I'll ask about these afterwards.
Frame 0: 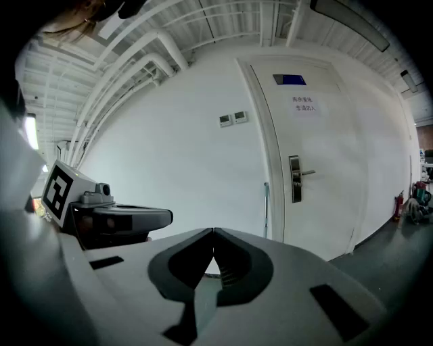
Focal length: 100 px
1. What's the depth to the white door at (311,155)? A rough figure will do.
Somewhere near 590 millimeters.
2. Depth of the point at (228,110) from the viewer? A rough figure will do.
714 millimeters, roughly.
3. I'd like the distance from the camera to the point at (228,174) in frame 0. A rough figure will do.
About 742 millimeters.
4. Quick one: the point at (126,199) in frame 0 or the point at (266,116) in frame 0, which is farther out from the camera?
Farther: the point at (126,199) in frame 0
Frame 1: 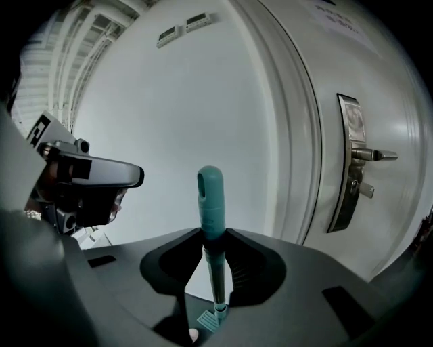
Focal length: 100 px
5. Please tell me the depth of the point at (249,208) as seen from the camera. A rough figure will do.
224 millimeters from the camera.
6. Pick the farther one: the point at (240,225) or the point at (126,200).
The point at (126,200) sits farther back.
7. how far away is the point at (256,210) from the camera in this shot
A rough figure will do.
Looks like 220 millimeters.
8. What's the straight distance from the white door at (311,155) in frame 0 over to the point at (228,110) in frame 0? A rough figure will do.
Just about 716 millimeters.
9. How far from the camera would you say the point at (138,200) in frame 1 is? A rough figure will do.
Close to 324 millimeters.
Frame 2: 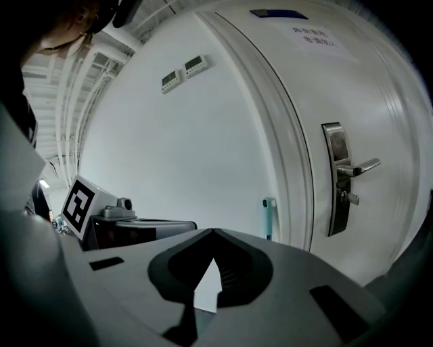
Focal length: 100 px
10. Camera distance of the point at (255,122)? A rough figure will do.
Somewhere near 242 millimeters.
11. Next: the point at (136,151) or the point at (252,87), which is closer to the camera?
That's the point at (252,87).
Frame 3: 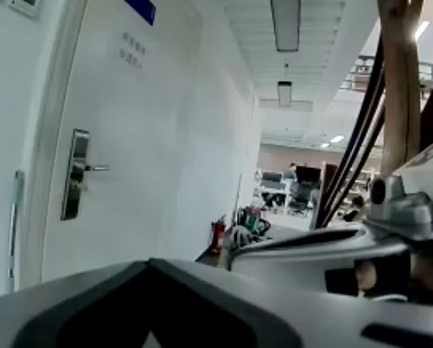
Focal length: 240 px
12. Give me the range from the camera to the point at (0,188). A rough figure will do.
The depth is 491 millimeters.
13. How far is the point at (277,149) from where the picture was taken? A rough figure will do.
Roughly 5814 millimeters from the viewpoint.
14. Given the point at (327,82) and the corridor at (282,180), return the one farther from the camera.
The corridor at (282,180) is the more distant one.
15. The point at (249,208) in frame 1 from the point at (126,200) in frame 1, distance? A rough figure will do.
Roughly 494 millimeters.
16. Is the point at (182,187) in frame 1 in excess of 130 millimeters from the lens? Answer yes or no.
Yes.
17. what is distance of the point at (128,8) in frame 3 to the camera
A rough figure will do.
Around 838 millimeters.
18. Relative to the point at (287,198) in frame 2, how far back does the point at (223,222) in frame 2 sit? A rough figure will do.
Just about 88 millimeters.
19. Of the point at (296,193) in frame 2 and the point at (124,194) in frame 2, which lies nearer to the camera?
I'd say the point at (296,193) in frame 2.
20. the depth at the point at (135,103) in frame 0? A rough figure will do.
Maybe 994 millimeters.
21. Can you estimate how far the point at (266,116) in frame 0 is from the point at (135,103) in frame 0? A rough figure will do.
~1594 millimeters
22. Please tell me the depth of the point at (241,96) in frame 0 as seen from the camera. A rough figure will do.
The camera is 685 millimeters from the point at (241,96) in frame 0.
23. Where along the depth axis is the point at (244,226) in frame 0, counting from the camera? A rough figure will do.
It's 730 millimeters away.
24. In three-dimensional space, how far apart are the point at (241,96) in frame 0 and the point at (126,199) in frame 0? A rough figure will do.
It's about 1732 millimeters.
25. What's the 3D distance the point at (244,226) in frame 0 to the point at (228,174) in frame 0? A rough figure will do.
Around 427 millimeters, point to point.
